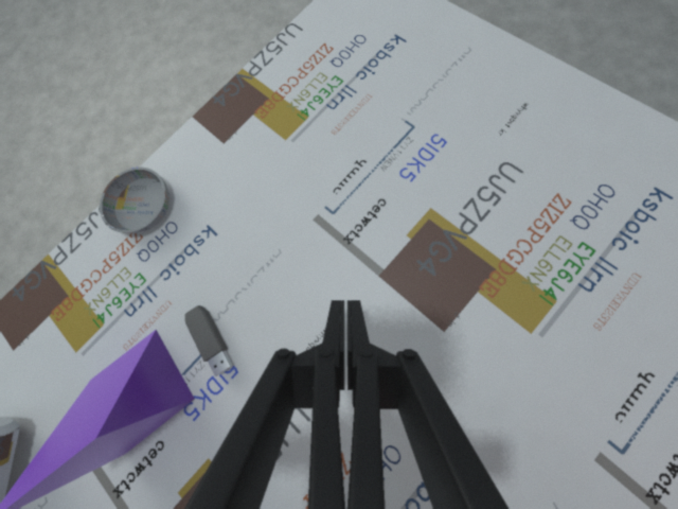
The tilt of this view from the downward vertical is 15 deg.
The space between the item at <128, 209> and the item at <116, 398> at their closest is 3.0 inches.
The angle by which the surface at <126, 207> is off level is 0 deg.
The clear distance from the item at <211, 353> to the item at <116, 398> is 0.9 inches.
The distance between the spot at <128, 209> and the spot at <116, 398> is 5.9 inches.
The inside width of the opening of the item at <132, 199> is 2.0 inches.
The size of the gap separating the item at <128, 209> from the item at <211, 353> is 3.0 inches.
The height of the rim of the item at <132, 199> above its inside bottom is 0.4 inches.
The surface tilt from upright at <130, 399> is 0 deg.
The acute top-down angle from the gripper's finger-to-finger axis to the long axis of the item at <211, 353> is 57 deg.
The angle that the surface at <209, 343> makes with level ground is 1 deg.
